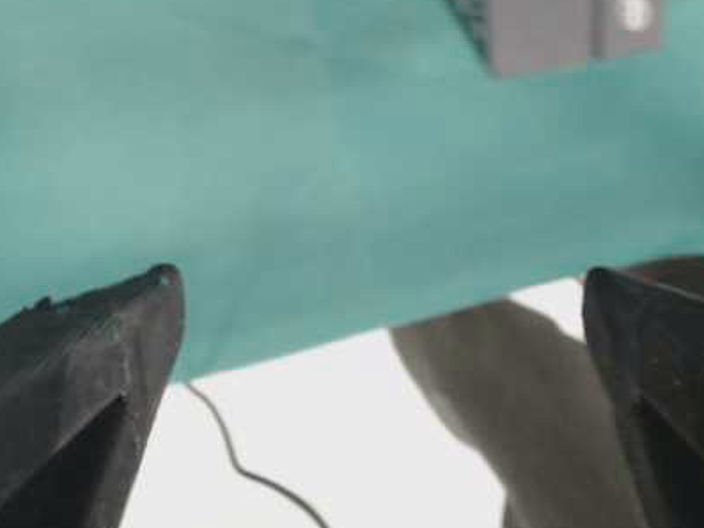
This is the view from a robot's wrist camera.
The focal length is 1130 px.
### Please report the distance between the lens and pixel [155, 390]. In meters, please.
0.156 meters

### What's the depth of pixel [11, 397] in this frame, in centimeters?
11.1 centimeters

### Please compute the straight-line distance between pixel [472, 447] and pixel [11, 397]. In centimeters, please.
42.6 centimeters

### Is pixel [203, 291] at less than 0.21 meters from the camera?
Nope

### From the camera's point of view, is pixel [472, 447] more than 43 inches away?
Nope

